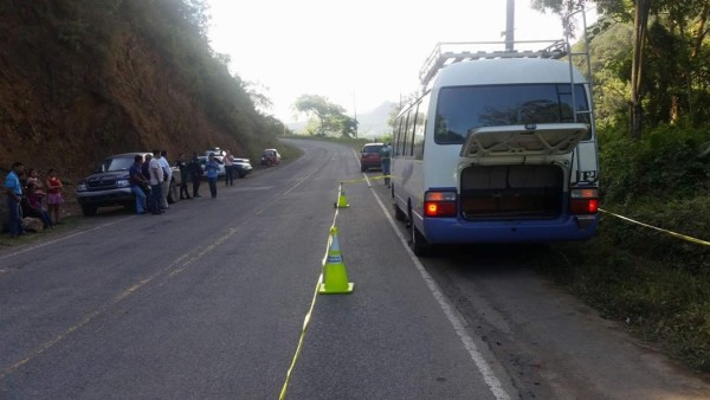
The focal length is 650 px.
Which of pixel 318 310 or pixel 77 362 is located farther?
pixel 318 310

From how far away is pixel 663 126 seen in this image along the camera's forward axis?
1650cm

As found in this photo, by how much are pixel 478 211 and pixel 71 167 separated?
69.4 feet

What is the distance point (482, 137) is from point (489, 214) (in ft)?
4.82

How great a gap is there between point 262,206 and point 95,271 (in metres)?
9.59

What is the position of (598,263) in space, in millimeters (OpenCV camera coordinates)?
(3160, 823, 8398)

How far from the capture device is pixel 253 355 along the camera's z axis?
546 cm

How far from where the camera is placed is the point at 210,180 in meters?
22.7

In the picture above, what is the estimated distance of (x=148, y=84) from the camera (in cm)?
3441

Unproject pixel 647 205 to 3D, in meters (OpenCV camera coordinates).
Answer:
(4.80, 0.09, 10.59)

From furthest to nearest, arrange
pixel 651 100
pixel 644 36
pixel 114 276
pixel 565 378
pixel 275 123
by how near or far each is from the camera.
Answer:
pixel 275 123, pixel 651 100, pixel 644 36, pixel 114 276, pixel 565 378

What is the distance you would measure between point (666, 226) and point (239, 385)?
659cm

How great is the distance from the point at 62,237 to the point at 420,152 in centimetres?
902

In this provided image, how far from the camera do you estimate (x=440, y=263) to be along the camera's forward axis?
939 cm

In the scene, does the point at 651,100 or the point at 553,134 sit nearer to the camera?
the point at 553,134

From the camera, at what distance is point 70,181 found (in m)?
24.5

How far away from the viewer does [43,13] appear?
2580 centimetres

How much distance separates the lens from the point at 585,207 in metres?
8.28

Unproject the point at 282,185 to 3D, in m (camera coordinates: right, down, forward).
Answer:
(-3.34, -0.68, 29.69)

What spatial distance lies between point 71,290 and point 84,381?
12.0 feet

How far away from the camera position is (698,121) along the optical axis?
16.4m

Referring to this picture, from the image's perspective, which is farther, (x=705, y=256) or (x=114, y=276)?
(x=114, y=276)

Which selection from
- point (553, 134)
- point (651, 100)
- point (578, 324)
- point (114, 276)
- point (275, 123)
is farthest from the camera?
point (275, 123)
